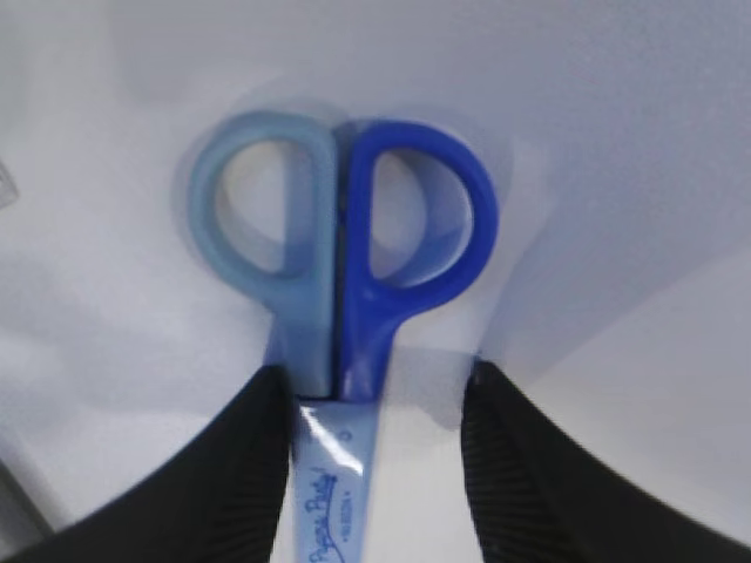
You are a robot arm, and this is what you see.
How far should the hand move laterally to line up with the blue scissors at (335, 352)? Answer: 0.007 metres left
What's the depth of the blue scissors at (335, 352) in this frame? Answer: 0.111 metres
